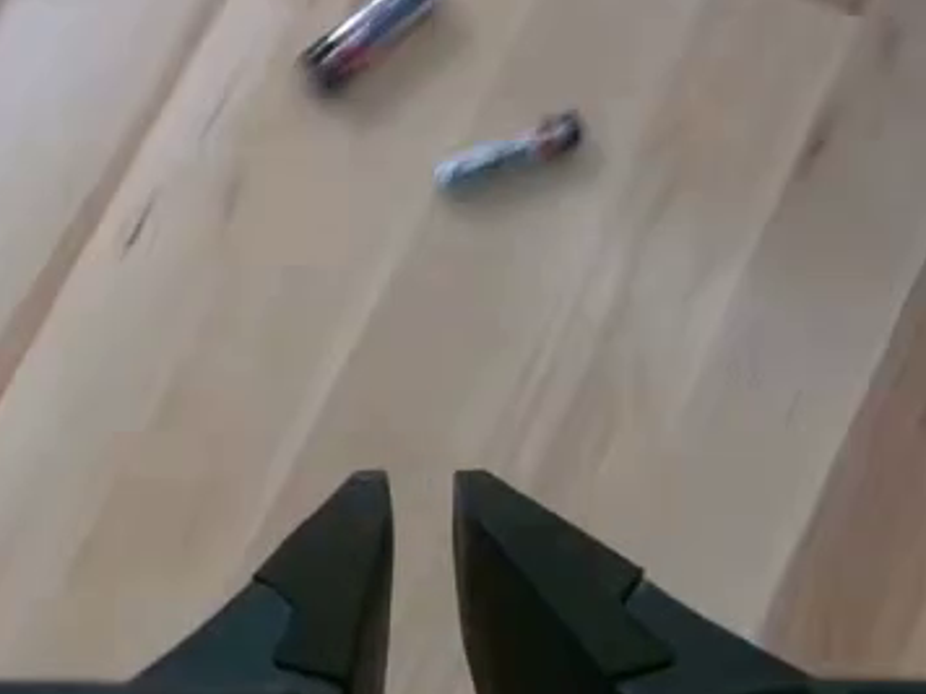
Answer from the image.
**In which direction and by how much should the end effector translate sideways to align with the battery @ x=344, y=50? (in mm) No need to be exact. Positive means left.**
14

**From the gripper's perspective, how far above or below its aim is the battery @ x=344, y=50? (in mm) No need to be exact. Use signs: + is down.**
-58

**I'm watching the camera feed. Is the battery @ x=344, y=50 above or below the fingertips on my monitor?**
above

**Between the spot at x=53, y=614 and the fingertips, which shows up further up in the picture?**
the fingertips

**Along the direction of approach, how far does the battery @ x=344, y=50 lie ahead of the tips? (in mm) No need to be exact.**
172

